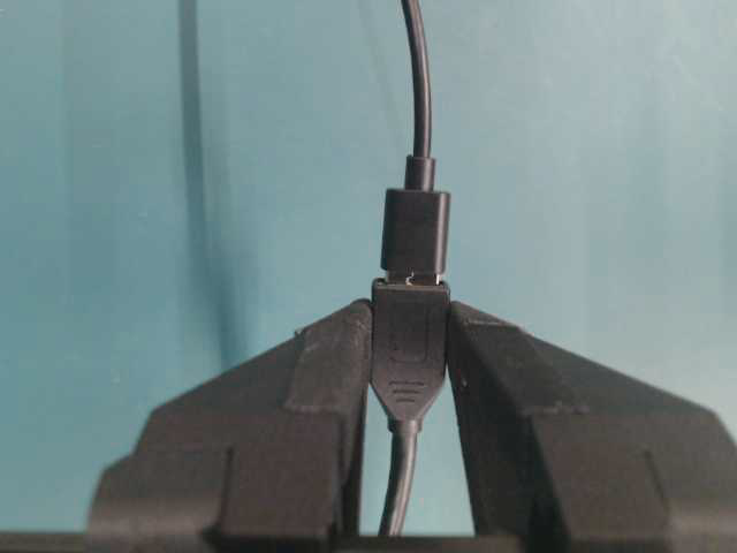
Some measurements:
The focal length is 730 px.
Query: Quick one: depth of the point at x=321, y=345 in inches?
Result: 4.3
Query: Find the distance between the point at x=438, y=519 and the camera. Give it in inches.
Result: 8.4
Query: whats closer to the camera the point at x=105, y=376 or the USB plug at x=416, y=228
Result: USB plug at x=416, y=228
